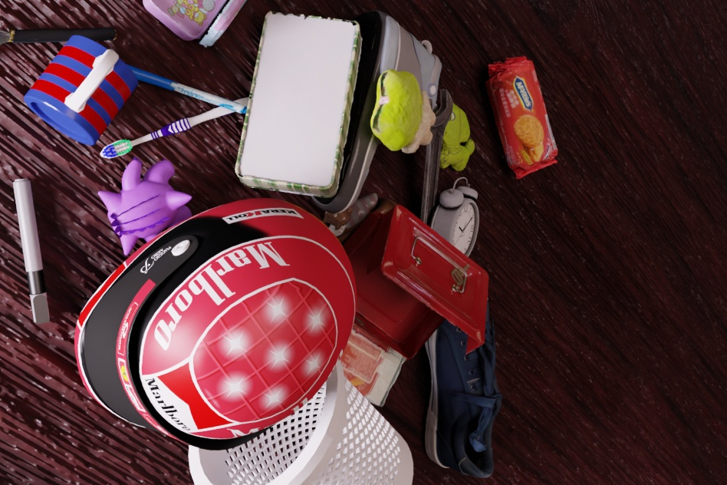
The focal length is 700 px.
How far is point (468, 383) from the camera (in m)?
0.871
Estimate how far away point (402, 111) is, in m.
0.804
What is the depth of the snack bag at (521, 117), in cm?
103.7
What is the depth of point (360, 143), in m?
0.844
